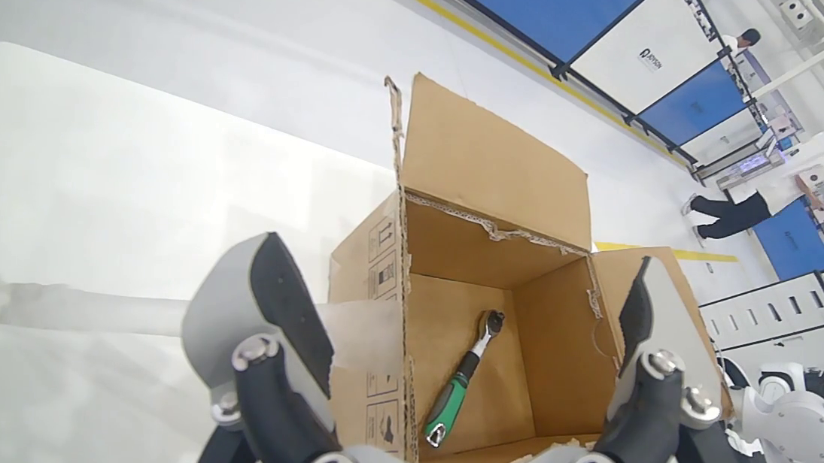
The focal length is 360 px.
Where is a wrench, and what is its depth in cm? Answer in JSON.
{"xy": [464, 374], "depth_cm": 44.8}
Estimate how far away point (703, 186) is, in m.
5.13
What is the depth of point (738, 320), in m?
2.61
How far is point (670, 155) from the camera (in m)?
4.66
